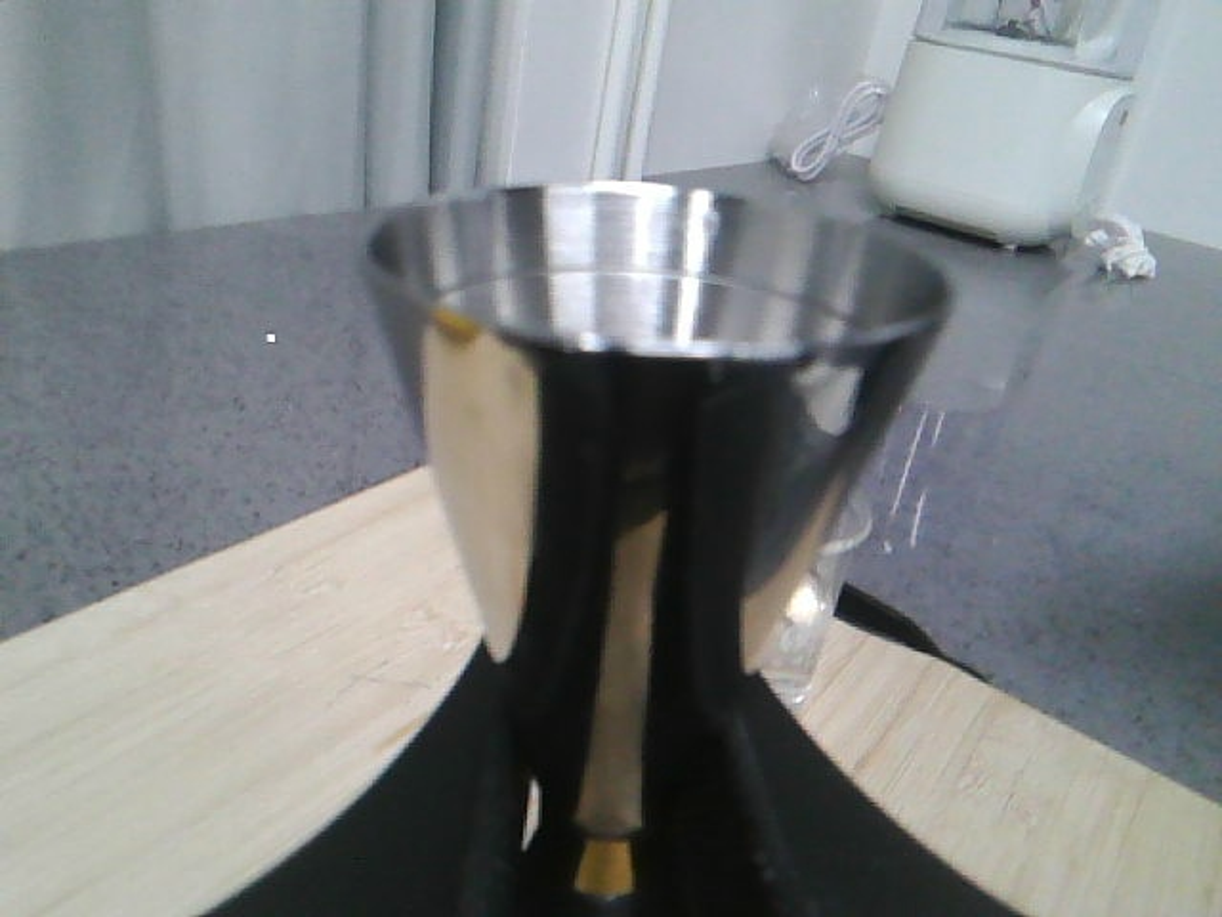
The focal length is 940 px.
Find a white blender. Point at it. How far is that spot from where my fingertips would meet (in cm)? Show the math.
Where the fingertips would meet: pixel (608, 687), depth ≈ 11.6 cm
White blender: pixel (1012, 100), depth ≈ 84.3 cm
Ahead = object depth - fingertip depth = 84.3 - 11.6 = 72.7 cm
Right of the fingertips ≈ 35.6 cm
Down from the fingertips ≈ -31.6 cm
Total distance = sqrt(ahead^2 + right^2 + down^2) = sqrt(72.7^2 + 35.6^2 + (-31.6)^2) = 86.9 cm
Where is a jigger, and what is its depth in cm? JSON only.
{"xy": [659, 373], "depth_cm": 5.6}
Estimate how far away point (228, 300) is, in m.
0.49
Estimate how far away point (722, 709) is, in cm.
7.9
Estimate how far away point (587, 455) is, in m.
0.06
